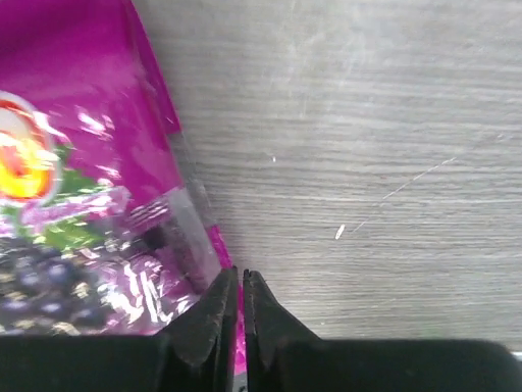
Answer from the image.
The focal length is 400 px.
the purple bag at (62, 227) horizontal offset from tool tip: 5.4 cm left
